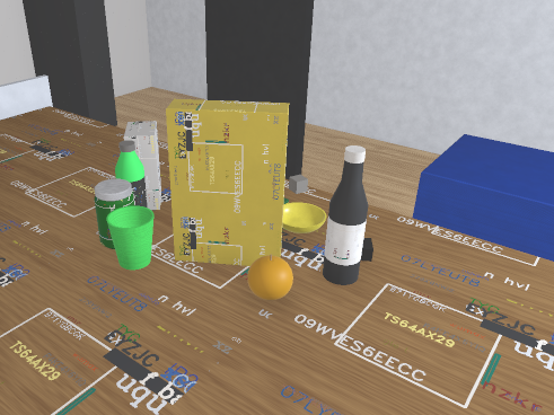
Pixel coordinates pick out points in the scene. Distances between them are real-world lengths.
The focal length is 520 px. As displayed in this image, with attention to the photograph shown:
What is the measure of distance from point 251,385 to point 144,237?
1.051ft

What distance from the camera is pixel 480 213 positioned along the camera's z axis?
75.61 inches

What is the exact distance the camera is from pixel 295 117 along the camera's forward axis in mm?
2916

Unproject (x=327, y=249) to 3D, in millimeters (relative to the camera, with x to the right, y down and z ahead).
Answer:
(83, 70, 873)

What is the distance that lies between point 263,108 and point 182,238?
0.27 meters

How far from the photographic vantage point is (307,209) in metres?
1.08

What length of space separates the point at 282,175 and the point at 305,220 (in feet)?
0.82

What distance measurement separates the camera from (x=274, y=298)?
0.82m

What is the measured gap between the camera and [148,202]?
1.07 metres

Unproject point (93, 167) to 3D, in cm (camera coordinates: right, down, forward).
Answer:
(-46.0, -10.1, 126.4)

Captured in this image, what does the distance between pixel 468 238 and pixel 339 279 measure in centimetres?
31.2

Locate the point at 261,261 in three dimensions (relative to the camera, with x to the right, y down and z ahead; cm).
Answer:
(-2.5, 8.4, 82.0)

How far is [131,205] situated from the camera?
906 mm

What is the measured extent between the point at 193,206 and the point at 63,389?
350 mm

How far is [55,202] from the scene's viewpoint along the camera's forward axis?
1.09 metres

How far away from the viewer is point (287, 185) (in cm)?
121.5

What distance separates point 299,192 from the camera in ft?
3.87
